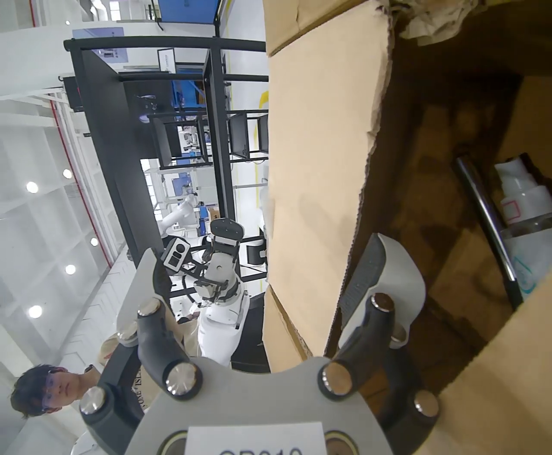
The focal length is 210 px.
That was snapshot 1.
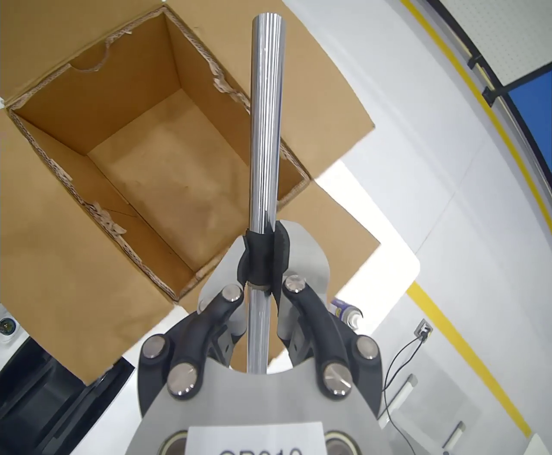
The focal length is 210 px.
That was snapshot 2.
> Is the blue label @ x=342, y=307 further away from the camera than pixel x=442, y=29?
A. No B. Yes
A. No
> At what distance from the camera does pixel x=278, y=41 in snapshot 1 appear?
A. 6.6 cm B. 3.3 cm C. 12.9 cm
C. 12.9 cm
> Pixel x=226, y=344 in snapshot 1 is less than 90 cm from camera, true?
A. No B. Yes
B. Yes
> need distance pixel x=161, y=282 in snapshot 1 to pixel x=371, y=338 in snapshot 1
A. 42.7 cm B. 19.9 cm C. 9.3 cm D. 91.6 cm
C. 9.3 cm
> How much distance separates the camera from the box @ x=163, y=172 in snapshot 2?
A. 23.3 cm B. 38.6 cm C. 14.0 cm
B. 38.6 cm
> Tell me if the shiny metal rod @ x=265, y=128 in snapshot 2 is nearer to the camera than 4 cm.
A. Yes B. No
B. No
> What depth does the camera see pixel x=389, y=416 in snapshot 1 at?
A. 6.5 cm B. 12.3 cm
A. 6.5 cm
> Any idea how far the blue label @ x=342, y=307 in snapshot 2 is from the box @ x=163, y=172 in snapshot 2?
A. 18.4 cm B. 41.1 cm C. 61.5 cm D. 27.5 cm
B. 41.1 cm
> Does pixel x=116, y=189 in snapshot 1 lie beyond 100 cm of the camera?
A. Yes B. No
B. No
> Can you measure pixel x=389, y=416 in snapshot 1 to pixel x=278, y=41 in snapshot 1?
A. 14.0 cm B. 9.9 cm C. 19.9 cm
C. 19.9 cm
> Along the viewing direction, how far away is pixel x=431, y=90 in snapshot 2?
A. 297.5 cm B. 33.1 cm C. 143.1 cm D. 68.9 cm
C. 143.1 cm
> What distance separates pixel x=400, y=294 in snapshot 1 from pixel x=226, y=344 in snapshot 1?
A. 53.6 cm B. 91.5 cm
A. 53.6 cm
